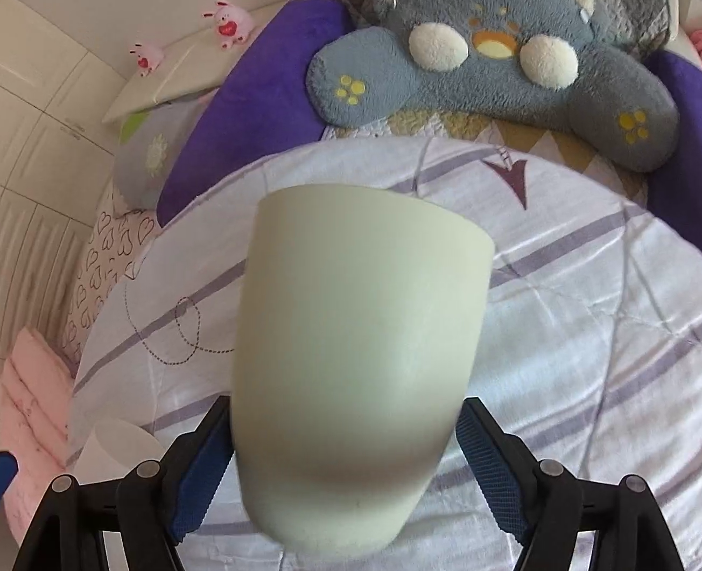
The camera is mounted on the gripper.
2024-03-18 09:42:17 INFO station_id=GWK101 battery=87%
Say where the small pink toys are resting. The small pink toys are on the pale ledge at the head of the bed.
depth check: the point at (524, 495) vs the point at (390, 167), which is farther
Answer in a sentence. The point at (390, 167) lies farther out.
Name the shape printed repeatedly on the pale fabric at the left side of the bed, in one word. Heart
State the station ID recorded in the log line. The station ID is GWK101.
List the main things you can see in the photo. Cup, gripper, bed, plush toys, pillows, cabinets.
